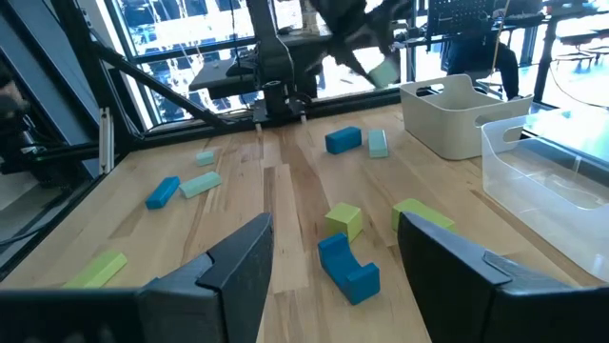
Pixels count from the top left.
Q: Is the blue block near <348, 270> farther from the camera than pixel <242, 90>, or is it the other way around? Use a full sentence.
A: Of the pair the blue block near <348, 270> and pixel <242, 90>, the one farther out is pixel <242, 90>.
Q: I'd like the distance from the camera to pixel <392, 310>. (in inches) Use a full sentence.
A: The distance from the camera to pixel <392, 310> is 10.3 in.
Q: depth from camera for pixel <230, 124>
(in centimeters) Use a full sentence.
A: From the viewpoint of this photo, pixel <230, 124> is 73.6 cm away.
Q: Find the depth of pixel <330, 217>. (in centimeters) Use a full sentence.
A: Pixel <330, 217> has a depth from the camera of 33.8 cm.
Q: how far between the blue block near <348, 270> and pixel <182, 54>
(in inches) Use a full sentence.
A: distance from the blue block near <348, 270> to pixel <182, 54> is roughly 149.6 in
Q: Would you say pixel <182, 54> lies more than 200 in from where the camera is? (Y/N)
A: N
